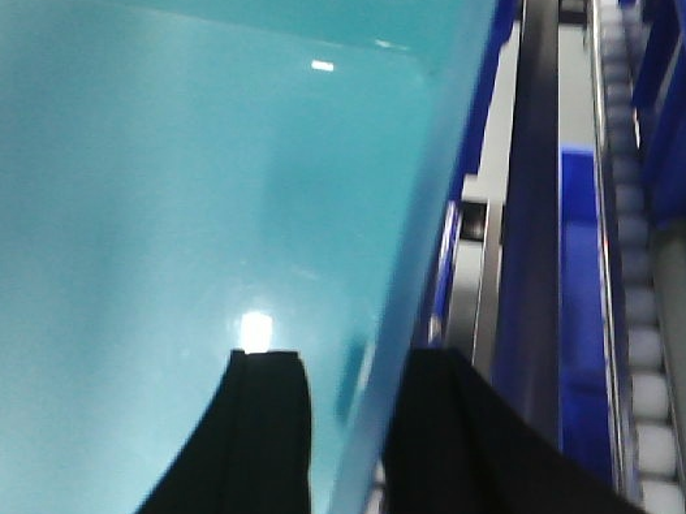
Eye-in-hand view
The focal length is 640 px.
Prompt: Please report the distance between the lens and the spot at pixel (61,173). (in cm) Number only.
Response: 21.1

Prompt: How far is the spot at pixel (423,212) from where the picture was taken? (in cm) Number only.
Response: 13.9

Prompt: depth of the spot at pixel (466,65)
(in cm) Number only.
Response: 14.6

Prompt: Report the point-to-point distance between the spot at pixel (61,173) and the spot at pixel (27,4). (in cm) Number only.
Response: 6.5

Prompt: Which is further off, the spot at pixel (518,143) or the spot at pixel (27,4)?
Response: spot at pixel (518,143)

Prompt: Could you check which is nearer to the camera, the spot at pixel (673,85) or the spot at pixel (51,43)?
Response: spot at pixel (51,43)

